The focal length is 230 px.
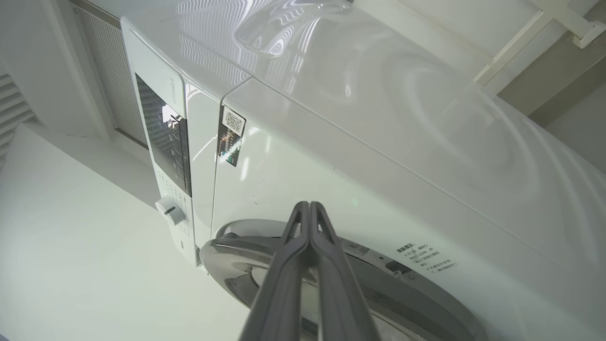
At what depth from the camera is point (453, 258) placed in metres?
0.190

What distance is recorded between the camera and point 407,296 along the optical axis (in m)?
0.211

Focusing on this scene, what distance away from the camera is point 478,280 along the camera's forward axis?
19.4cm

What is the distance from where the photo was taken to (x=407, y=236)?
19.5cm

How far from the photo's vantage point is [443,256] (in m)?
0.194

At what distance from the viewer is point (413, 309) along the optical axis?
0.681ft

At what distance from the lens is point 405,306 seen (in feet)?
0.681

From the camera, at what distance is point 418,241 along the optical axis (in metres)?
0.193

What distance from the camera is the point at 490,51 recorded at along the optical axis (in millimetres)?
699
